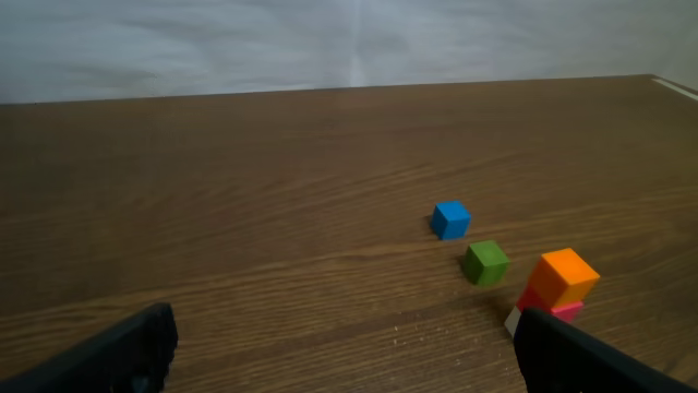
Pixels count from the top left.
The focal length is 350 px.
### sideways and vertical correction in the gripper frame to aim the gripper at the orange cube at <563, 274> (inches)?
Right 5.5 inches and down 2.9 inches.

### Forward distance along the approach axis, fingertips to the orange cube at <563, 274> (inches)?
4.8 inches.

